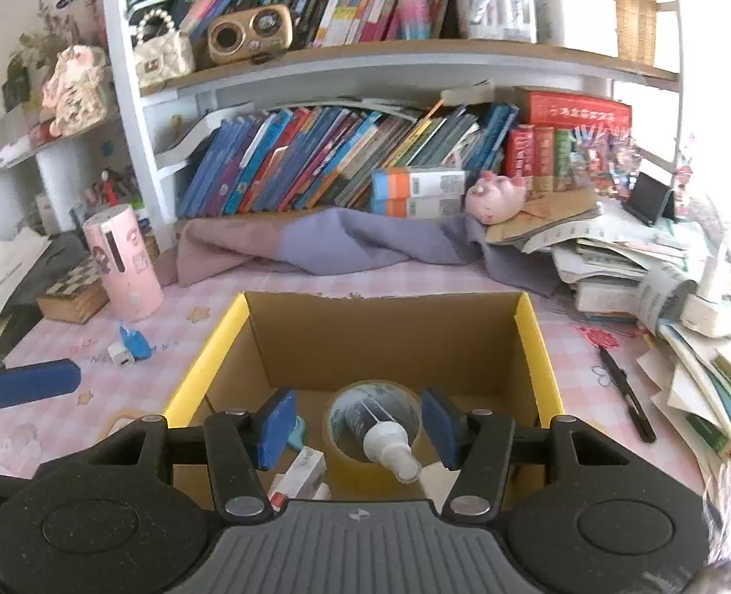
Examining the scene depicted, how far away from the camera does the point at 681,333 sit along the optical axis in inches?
11.80

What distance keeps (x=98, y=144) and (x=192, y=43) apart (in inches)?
23.16

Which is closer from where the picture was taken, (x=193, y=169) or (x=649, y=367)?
(x=649, y=367)

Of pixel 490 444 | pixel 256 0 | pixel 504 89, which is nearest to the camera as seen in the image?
pixel 490 444

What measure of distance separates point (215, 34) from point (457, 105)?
1.373 feet

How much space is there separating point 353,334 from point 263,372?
0.106 meters

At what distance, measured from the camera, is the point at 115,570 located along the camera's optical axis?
34mm

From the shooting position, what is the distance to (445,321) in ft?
0.987

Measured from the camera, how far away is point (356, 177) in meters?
0.653

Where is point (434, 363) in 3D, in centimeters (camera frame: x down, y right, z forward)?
(5.7, 6.0, 32.6)

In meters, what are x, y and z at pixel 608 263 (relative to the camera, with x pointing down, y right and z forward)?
(-0.042, 0.297, 0.398)

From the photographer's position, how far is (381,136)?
1.989ft

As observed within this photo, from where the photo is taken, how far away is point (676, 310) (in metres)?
0.315

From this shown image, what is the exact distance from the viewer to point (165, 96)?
1.944 ft

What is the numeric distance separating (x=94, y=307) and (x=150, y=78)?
408 millimetres

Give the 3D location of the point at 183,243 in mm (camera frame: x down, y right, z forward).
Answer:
(-90, -304, 583)

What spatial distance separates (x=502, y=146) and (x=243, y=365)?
54.0 centimetres

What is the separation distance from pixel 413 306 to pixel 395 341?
0.038 metres

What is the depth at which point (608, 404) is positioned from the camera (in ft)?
1.024

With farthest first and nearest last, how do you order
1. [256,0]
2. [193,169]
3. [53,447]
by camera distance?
[193,169] > [256,0] > [53,447]

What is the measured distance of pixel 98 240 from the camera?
424mm

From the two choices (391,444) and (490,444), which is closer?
(490,444)

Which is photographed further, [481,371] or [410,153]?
[410,153]
